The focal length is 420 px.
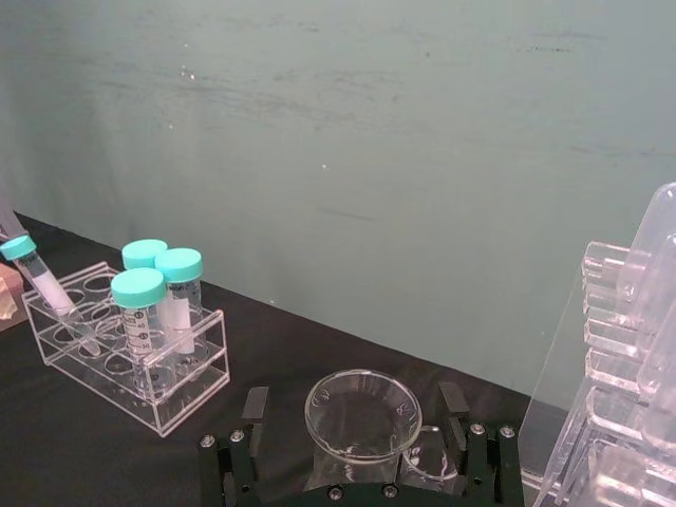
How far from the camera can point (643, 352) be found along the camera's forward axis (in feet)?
0.481

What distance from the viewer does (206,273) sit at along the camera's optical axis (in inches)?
42.63

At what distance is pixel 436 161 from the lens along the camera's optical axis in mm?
679

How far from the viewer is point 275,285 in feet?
3.224

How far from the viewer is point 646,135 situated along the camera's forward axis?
52.8 cm

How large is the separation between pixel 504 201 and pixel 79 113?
103.6 centimetres

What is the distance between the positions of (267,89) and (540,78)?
1.525 feet

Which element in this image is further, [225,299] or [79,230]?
[79,230]

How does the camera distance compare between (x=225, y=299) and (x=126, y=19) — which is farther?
(x=126, y=19)

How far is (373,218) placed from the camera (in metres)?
0.781

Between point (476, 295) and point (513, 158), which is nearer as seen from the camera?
point (513, 158)

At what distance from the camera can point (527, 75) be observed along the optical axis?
0.567 m

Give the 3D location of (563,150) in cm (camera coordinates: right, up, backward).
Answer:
(32.0, 14.7, -58.2)

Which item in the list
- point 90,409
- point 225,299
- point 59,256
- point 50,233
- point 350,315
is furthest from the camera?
point 350,315

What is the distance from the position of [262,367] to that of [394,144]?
46.0 cm

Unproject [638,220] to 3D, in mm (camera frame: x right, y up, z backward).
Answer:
(417, 48, -569)

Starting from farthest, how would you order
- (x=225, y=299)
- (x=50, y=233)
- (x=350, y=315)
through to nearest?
(x=350, y=315)
(x=50, y=233)
(x=225, y=299)

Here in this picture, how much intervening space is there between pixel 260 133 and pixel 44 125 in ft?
2.410

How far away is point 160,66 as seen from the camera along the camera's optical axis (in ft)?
2.857

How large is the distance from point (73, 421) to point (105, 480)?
0.066 m

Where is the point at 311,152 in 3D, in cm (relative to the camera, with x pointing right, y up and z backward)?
(-4.8, 19.3, -78.7)

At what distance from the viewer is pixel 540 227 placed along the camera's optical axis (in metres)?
0.641

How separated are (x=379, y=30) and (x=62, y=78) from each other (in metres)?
0.842
